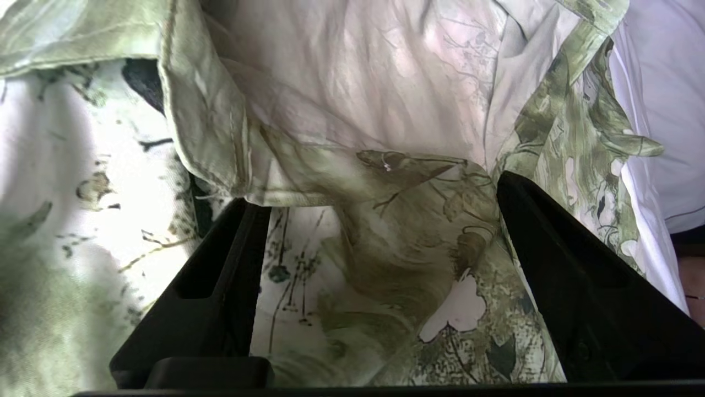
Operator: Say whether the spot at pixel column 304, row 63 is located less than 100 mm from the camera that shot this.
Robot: Nope.
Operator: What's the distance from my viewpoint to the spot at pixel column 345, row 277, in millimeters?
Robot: Depth: 152 mm.
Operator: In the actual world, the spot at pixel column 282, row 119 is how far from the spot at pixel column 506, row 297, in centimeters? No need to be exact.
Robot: Roughly 16 cm.
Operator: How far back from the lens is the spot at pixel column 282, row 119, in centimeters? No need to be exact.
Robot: About 14 cm.
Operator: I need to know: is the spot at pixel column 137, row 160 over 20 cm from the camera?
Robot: Nope.
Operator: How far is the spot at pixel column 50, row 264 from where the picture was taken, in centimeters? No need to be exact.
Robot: The spot at pixel column 50, row 264 sits about 10 cm away.
